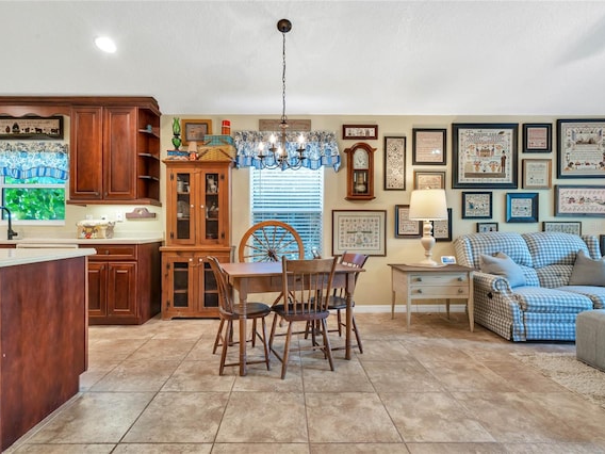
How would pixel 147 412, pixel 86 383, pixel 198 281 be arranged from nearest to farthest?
pixel 147 412
pixel 86 383
pixel 198 281

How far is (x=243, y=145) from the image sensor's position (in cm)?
399

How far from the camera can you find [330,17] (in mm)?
2917

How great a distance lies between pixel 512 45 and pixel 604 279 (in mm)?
2586

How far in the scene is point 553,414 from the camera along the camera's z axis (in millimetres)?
1931

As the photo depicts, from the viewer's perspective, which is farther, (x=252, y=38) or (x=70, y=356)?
(x=252, y=38)

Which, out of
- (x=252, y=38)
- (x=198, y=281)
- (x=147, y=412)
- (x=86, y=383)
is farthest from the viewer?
(x=198, y=281)

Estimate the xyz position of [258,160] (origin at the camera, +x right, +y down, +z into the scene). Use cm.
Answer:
(-55, -82, 397)

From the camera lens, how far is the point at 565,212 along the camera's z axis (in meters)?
4.26

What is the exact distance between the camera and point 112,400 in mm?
1968

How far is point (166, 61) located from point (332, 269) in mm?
2758

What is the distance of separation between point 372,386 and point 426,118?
335 centimetres

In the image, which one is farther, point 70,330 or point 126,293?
point 126,293

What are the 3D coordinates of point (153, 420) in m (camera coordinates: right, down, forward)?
(-0.82, 1.07, 1.77)

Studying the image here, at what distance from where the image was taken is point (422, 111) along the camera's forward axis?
4.15 meters

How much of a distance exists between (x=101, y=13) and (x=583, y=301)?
5077 millimetres

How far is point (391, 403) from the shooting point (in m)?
2.00

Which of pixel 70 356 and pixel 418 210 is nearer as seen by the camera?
pixel 70 356

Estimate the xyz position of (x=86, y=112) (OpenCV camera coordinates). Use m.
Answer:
(-2.48, -1.31, 3.62)

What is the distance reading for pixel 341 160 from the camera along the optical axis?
4.14m

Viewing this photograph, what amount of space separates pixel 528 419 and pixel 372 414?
860 mm

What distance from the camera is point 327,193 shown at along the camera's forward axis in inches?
165

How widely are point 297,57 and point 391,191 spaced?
1962 millimetres
